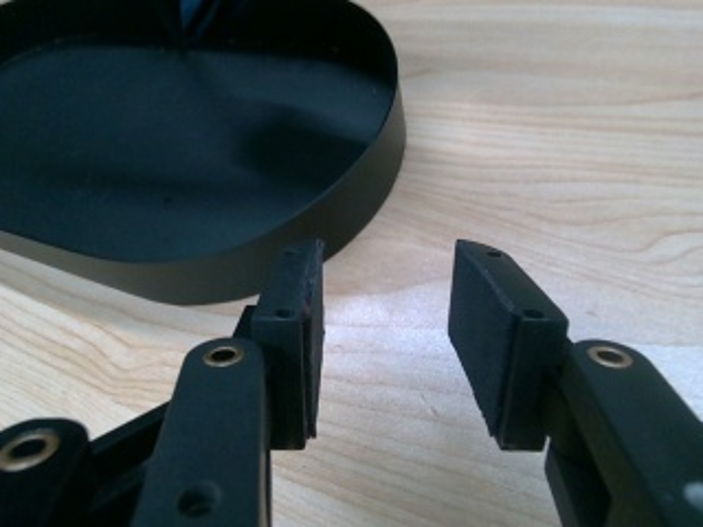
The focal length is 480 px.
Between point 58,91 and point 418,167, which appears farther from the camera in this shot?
point 58,91

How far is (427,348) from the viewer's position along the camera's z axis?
0.487 ft

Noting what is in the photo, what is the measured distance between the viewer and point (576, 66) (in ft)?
0.662

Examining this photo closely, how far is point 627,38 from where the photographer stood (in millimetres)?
205

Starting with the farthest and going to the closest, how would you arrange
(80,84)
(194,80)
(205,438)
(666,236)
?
(80,84) > (194,80) > (666,236) > (205,438)

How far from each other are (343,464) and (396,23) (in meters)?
0.213

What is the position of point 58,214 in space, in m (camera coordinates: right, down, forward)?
(-0.133, -0.022, 0.215)

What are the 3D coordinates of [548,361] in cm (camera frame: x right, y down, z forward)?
(3.1, 1.5, 7.5)

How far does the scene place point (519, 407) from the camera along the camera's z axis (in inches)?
3.12

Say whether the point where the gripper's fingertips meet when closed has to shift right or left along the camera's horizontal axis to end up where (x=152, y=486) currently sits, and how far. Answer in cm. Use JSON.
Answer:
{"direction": "left", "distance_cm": 2.9}

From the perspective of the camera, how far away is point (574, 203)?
0.166 metres

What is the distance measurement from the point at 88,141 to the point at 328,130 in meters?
0.128

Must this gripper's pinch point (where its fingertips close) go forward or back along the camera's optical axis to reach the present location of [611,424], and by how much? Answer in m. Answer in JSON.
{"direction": "back", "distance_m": 0.055}

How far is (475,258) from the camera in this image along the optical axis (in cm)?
9.4

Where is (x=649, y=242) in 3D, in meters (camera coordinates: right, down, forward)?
(0.095, -0.007, 0.153)

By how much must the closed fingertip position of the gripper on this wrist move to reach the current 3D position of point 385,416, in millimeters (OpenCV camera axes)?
(2, 38, 27)

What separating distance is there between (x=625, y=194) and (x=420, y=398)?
0.328 feet

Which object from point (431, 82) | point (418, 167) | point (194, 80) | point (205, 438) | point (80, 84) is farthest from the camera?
point (80, 84)

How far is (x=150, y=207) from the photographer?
205mm

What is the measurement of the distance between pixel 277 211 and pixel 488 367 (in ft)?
0.405

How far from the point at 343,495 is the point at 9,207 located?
0.680 ft

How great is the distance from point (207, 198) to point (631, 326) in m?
0.162

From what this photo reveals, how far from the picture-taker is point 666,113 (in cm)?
17.9

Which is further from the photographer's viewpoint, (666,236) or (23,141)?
(23,141)

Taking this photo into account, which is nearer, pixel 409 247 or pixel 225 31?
pixel 409 247

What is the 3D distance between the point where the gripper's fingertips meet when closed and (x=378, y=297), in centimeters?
4.9

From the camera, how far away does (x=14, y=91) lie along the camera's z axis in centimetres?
28.3
